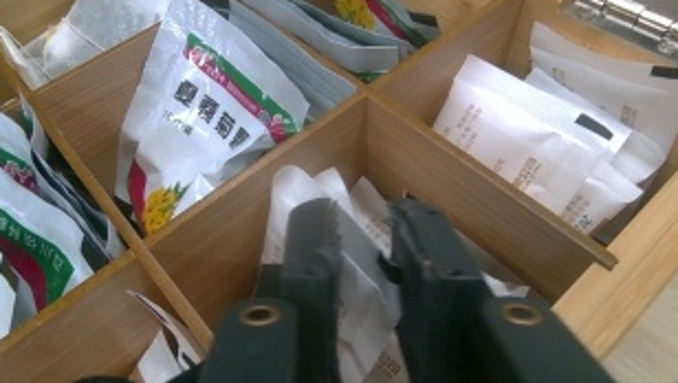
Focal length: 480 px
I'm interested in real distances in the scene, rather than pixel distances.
The vector from the spot at pixel [637, 333] to the spot at pixel [639, 130] has a length of 0.068 m.
The camera is separated from the spot at pixel [639, 130] by 0.147 m.
The distance from the camera to the spot at pixel [637, 333] is 0.163 m.
The camera is separated from the spot at pixel [247, 133] by 0.138 m.
The depth at the spot at pixel [641, 133] is 0.147 m.
The spot at pixel [573, 135] is at a depth of 0.134 m.
